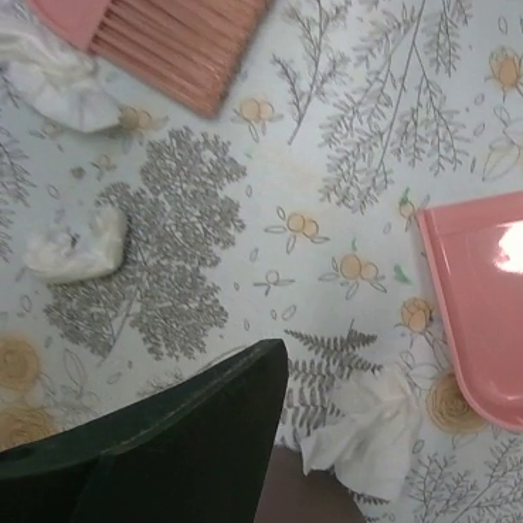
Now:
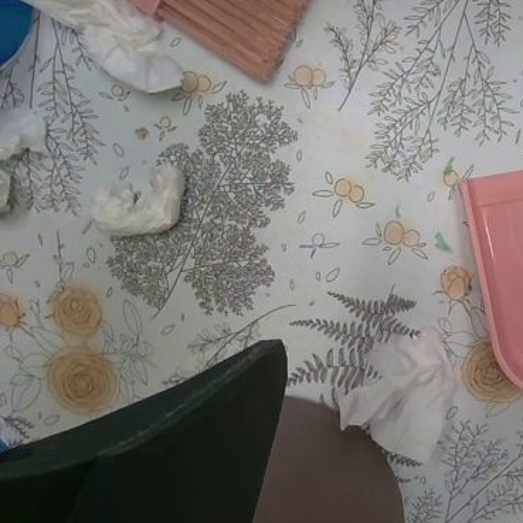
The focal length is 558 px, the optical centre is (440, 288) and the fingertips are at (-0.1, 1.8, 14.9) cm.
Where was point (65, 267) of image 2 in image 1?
out of view
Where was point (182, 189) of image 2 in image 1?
[124, 230]
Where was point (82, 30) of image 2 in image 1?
[8, 66]
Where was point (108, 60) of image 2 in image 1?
[38, 98]
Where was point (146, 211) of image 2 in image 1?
[86, 255]
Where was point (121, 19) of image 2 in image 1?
[50, 54]
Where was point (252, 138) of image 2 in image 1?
[198, 175]
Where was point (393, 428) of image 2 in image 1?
[359, 467]
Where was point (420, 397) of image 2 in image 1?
[385, 433]
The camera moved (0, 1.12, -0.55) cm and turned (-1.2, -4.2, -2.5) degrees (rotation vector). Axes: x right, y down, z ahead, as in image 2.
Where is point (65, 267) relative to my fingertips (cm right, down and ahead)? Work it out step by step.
Same point in image 1: out of view, so can't triangulate
Depth ≈ 30.3 cm
Right of the camera ≈ -20.7 cm
Down from the camera ≈ -1.2 cm
Offset = (right, down, depth) - fingertips = (-20.7, -1.2, 30.3) - (-0.1, 1.8, 14.9) = (-20.6, -3.0, 15.4) cm
Between the fingers? no
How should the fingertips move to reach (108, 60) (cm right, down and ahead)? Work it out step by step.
Same point in image 1: (38, 98)
Lens distortion: too large to triangulate
Depth ≈ 27.4 cm
Right of the camera ≈ -16.6 cm
Down from the camera ≈ -11.4 cm
Offset = (right, down, depth) - fingertips = (-16.6, -11.4, 27.4) - (-0.1, 1.8, 14.9) = (-16.5, -13.2, 12.5) cm
Between the fingers? no
